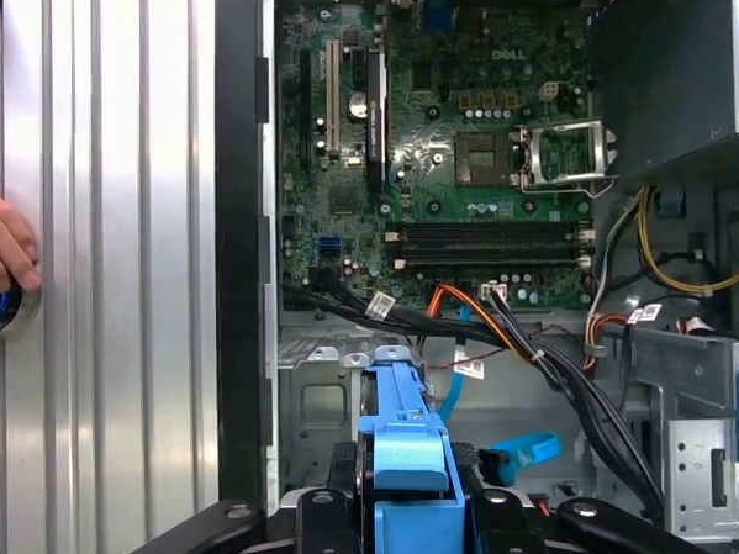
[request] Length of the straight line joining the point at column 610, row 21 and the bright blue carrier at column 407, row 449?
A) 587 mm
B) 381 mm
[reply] B) 381 mm
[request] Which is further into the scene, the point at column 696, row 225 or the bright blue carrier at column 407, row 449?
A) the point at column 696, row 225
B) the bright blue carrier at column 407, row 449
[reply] A) the point at column 696, row 225
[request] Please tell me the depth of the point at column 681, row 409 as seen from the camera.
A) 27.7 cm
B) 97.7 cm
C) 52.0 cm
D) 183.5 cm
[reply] A) 27.7 cm
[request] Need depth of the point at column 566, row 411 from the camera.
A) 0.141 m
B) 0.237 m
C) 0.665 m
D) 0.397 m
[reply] D) 0.397 m
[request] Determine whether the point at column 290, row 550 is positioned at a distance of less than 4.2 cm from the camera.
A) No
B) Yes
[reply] A) No
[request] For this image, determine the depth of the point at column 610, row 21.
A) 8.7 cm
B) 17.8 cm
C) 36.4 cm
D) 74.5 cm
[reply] C) 36.4 cm
